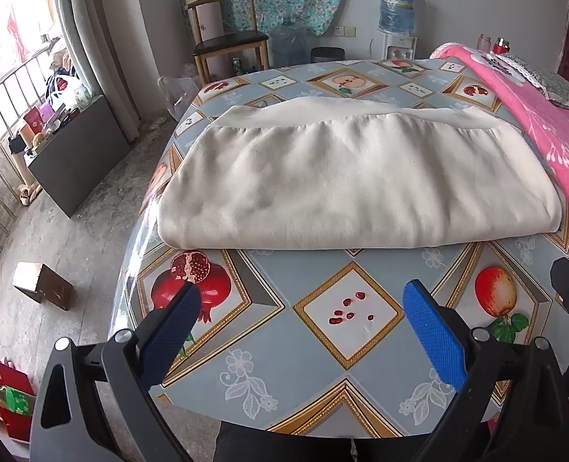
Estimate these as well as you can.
- Compared with the point at <290, 216>, is the point at <294, 382> closer to the camera?
- Yep.
- Where in the image can you see the cream garment?
- <354, 183>
- how far is it the wooden chair at <227, 40> to the point at <289, 205>
(in cm) Tell me briefly.
- Just about 134.9 centimetres.
- What is the distance between the camera and the fruit-patterned tablecloth at <342, 347>? (in cm) Tell me briefly.
- The camera is 17.5 centimetres from the fruit-patterned tablecloth at <342, 347>.
